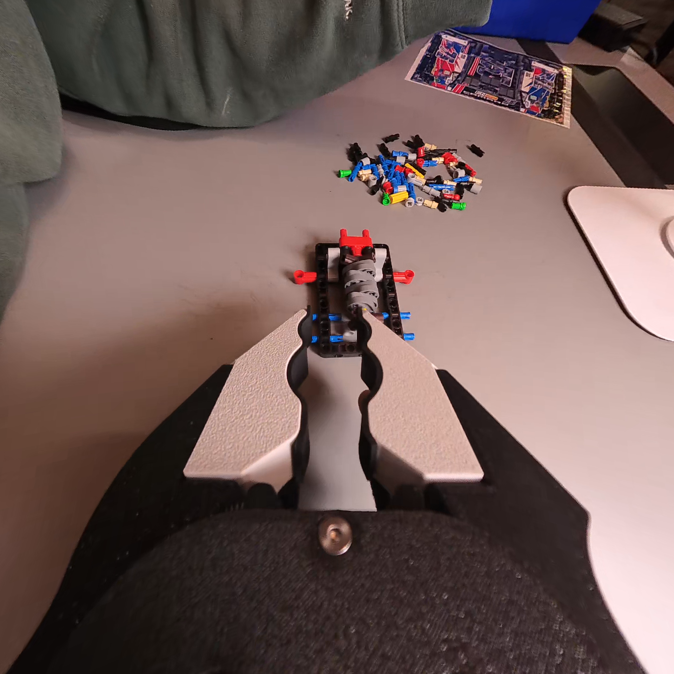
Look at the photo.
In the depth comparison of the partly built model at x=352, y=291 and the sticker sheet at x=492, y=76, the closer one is the partly built model.
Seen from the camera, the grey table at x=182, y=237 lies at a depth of 8.6 in.
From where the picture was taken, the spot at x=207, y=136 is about 10.7 in away.
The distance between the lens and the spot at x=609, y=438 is 7.0 in.
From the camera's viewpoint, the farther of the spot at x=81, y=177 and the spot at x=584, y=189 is the spot at x=584, y=189.
